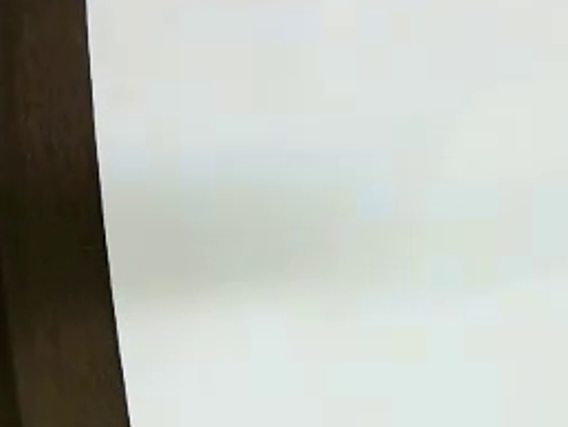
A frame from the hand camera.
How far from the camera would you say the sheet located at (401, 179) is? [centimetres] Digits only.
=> 22.7
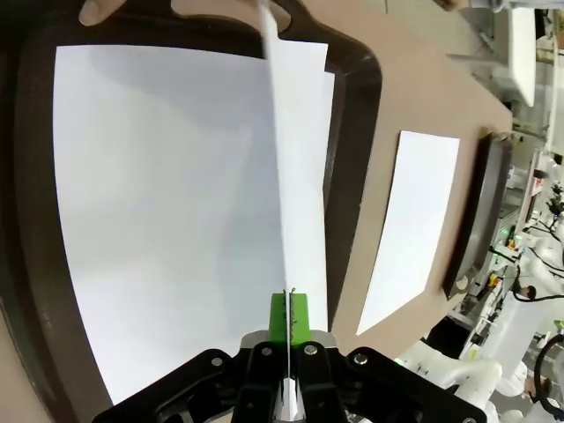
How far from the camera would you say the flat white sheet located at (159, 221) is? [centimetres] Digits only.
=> 19.7
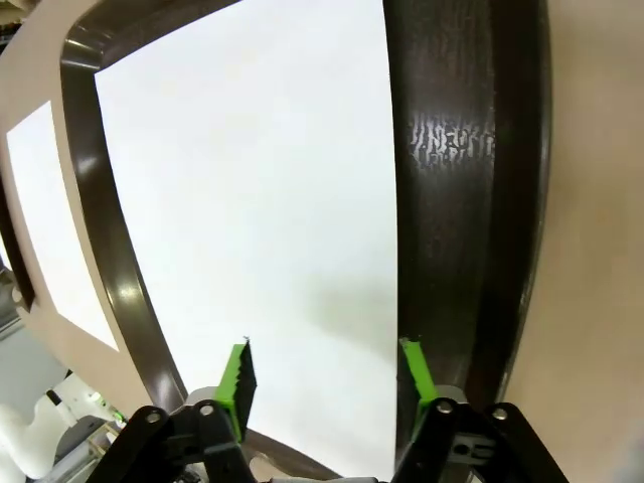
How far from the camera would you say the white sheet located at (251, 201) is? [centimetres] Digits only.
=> 18.3
